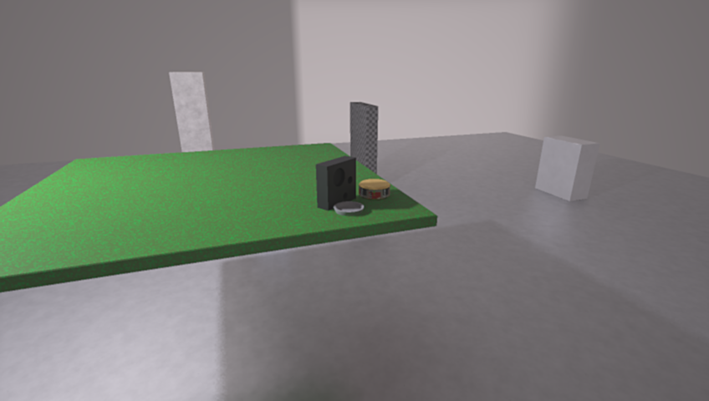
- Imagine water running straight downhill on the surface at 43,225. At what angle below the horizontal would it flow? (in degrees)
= 0
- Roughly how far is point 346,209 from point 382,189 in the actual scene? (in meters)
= 0.121
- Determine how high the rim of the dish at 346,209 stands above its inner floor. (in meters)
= 0.009
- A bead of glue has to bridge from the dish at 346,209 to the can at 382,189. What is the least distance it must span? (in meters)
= 0.056
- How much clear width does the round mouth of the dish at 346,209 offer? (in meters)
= 0.064
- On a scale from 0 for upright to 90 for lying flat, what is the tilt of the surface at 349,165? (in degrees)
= 0
